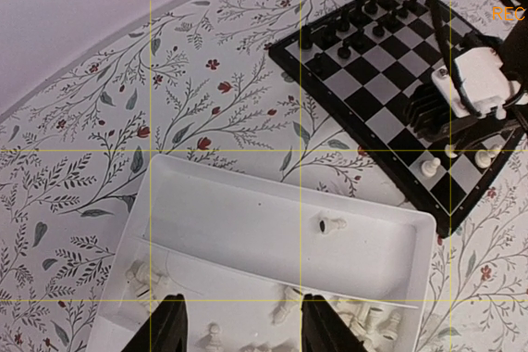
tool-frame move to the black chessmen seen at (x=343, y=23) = Right by 12.0 centimetres, up by 7.4 centimetres and forward by 32.1 centimetres.
